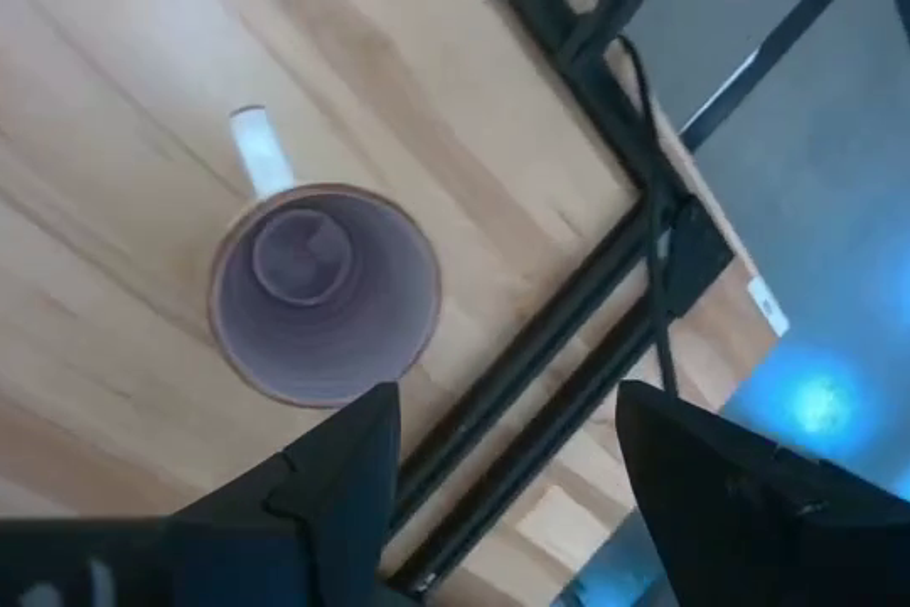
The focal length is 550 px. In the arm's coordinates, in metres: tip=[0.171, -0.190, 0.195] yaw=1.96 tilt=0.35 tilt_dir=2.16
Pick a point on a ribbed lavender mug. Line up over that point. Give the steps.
Ribbed lavender mug: at (326, 272)
Spot straight below the gripper: (350, 239)
Error right in the picture ≈ -0.013 m
Error up in the picture ≈ -0.018 m
Picture right, in the arm's axes = (cos(yaw), sin(yaw)) = (cos(1.96), sin(1.96)) = (-0.379, 0.925)
Picture up, in the arm's axes = (-sin(yaw), cos(yaw)) = (-0.925, -0.379)
Move = error right × picture right + error up × picture up = -0.013 × (-0.379, 0.925) + (-0.018) × (-0.925, -0.379) = (0.022, -0.005) m
New position = tip + move = (0.171, -0.190) + (0.022, -0.005) = (0.193, -0.195) m
Length of the move = √(0.022² + (-0.005)²) = 0.023 m
Lined up already (within 0.02 m)? 0.023 ≥ 0.02, so no
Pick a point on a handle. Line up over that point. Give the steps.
Handle: at (262, 154)
Spot straight below the gripper: (350, 239)
Error right in the picture ≈ -0.041 m
Error up in the picture ≈ 0.045 m
Picture right, in the arm's axes = (cos(yaw), sin(yaw)) = (cos(1.96), sin(1.96)) = (-0.379, 0.925)
Picture up, in the arm's axes = (-sin(yaw), cos(yaw)) = (-0.925, -0.379)
Move = error right × picture right + error up × picture up = -0.041 × (-0.379, 0.925) + 0.045 × (-0.925, -0.379) = (-0.026, -0.055) m
New position = tip + move = (0.171, -0.190) + (-0.026, -0.055) = (0.145, -0.245) m
Length of the move = √((-0.026)² + (-0.055)²) = 0.061 m
Lined up already (within 0.02 m)? 0.061 ≥ 0.02, so no
